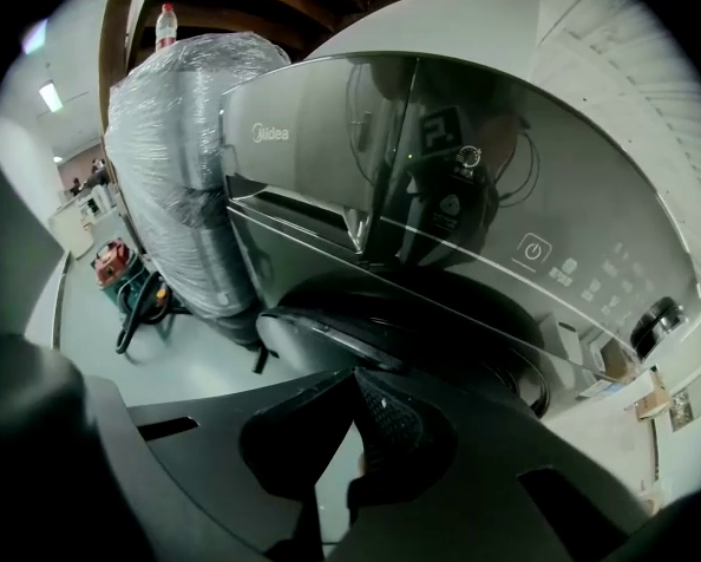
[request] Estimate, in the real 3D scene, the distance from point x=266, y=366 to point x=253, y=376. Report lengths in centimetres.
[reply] Approximately 6.9 cm.
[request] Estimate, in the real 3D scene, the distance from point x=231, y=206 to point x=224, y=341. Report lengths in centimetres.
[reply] Approximately 79.6 cm.
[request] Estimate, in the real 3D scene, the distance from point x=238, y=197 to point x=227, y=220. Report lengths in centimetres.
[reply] Approximately 32.0 cm.
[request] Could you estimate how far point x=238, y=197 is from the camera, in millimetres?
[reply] It's 177 mm away.
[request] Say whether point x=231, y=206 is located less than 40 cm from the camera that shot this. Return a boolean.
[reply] True
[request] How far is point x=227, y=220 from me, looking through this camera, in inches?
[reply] That's 16.3 in.
